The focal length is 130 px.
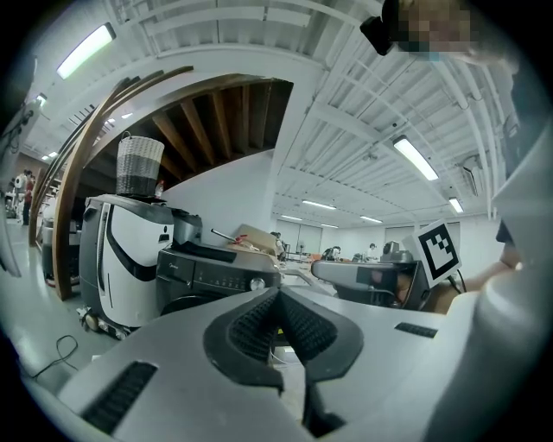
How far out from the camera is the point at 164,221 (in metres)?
0.783

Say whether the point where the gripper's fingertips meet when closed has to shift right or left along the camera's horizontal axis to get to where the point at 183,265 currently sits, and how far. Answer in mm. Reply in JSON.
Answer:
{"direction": "left", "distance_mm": 416}

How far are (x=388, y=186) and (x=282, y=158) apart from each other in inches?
106.55

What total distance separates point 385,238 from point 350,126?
5.700 m

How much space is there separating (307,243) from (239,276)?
5.459m

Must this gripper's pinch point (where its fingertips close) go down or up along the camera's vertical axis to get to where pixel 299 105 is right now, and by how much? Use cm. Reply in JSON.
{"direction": "up", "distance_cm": 126.8}

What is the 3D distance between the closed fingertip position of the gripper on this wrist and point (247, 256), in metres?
0.796

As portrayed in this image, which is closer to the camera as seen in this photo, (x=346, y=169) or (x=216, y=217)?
(x=216, y=217)

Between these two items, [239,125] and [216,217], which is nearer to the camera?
[239,125]

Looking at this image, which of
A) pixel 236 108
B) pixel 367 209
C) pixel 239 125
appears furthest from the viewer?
pixel 367 209

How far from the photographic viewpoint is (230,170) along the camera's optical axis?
1950 mm

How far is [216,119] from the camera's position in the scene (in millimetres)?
1105

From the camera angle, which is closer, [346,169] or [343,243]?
[346,169]

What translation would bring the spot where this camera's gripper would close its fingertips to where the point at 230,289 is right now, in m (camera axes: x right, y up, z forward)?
(-0.208, -0.241, 0.401)

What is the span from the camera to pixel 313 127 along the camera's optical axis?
1.599 meters

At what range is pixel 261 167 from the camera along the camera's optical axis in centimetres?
211.1

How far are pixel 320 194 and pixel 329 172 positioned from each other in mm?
1294

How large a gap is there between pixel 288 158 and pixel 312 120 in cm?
108.7

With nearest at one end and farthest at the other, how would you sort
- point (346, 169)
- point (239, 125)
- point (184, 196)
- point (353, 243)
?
point (239, 125) → point (184, 196) → point (346, 169) → point (353, 243)

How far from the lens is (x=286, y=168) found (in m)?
2.869

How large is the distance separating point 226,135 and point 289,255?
4851 millimetres

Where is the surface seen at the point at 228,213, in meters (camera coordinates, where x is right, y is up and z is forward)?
(-0.745, 0.126, 1.959)

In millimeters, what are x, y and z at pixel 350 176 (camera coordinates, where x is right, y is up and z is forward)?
(1713, 1052, 2703)

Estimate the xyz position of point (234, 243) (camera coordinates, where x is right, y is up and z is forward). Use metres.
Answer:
(-0.437, -0.223, 1.317)

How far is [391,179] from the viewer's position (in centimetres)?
227.9

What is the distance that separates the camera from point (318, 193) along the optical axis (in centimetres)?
399.2

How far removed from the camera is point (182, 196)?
69.23 inches
